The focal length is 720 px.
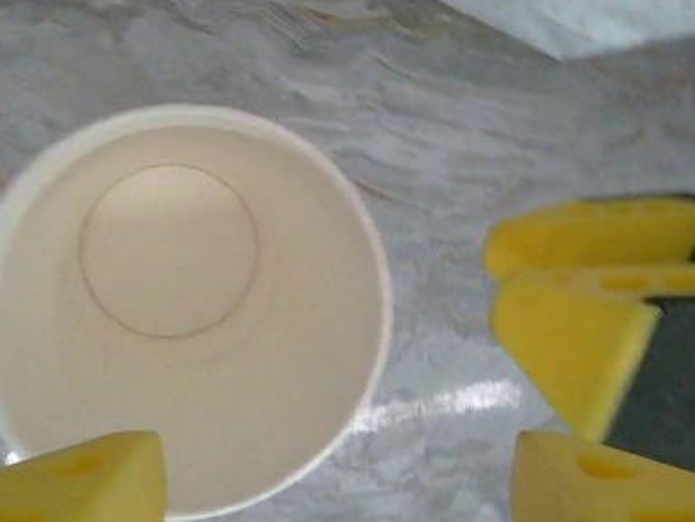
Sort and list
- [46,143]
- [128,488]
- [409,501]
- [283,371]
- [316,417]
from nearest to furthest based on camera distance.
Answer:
[128,488] → [316,417] → [283,371] → [46,143] → [409,501]

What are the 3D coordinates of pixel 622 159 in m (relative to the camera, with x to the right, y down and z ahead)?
(0.139, -0.051, 0.362)

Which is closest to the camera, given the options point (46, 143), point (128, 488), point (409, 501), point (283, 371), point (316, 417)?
point (128, 488)

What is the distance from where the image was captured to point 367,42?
0.316 m

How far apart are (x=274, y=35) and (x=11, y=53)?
10.7cm

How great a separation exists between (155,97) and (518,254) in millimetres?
167

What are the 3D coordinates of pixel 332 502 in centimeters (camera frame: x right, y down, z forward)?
(-0.7, 11.1, 34.0)

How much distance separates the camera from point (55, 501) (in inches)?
2.84

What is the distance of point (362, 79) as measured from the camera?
1.041ft

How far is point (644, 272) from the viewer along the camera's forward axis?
16.4 cm

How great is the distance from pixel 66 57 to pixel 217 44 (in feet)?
0.203

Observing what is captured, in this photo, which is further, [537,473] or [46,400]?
[46,400]

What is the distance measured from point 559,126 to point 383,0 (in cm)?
10.7

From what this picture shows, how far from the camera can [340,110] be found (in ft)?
1.038

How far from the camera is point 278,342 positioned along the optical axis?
0.216 meters

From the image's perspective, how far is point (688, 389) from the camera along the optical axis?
0.148 meters

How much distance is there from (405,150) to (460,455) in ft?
0.491

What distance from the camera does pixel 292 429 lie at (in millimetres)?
175

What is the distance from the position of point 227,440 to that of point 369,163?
0.172 meters

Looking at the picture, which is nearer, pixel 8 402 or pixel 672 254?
pixel 8 402

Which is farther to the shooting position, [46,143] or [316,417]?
[46,143]

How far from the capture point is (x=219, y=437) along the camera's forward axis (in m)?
0.184

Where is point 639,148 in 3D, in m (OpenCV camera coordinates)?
(0.148, -0.057, 0.364)
